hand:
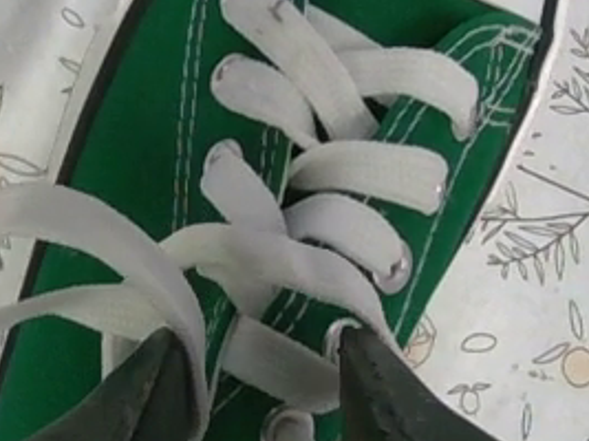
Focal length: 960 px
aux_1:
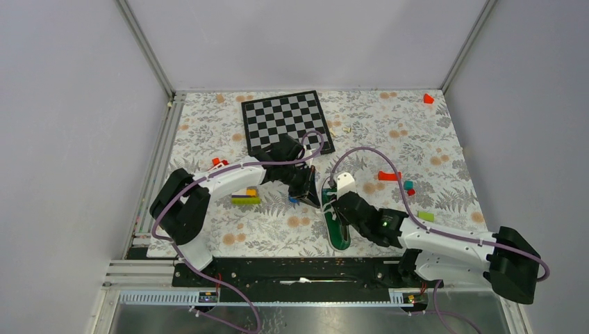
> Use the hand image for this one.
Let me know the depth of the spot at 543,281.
It's roughly 23.1 cm from the lens.
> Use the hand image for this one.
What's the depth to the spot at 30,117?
Estimated at 21.9 cm.
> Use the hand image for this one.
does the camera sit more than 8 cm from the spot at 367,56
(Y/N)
Y.
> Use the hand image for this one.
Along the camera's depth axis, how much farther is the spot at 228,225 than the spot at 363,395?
It's 3.6 cm farther away.
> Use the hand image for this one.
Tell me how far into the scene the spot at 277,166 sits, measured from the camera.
Close to 16.8 cm.
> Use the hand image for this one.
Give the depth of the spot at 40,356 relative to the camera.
The depth is 17.9 cm.
